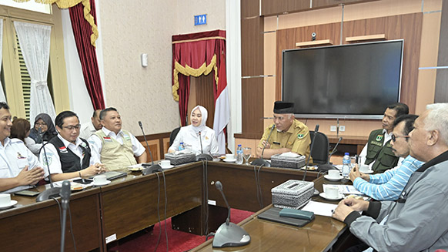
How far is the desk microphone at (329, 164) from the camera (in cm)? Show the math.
Opposite edges: (343, 138), (318, 171)
Actual span parallel to the image plane ~ 33.0 cm
Apparent span = sqrt((343 - 318)**2 + (171 - 138)**2) = 41 px
Focal length ~ 340 px
Depth = focal length * actual span / apparent span = 340 * 33.0 / 41 = 273.7 cm
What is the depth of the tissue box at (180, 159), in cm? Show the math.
Opposite edges: (164, 159), (196, 157)
Actual span parallel to the image plane ~ 28.4 cm
Apparent span = sqrt((196 - 164)**2 + (159 - 157)**2) = 32 px
Depth = focal length * actual span / apparent span = 340 * 28.4 / 32 = 301.8 cm
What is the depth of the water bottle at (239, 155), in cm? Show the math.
Opposite edges: (240, 144), (239, 164)
Actual span parallel to the image plane ~ 18.2 cm
Apparent span = sqrt((240 - 239)**2 + (164 - 144)**2) = 20 px
Depth = focal length * actual span / apparent span = 340 * 18.2 / 20 = 309.4 cm
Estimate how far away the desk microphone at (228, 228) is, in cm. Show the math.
Opposite edges: (218, 181), (216, 248)
Actual span parallel to the image plane ~ 27.7 cm
Apparent span = sqrt((218 - 216)**2 + (248 - 181)**2) = 67 px
Depth = focal length * actual span / apparent span = 340 * 27.7 / 67 = 140.6 cm
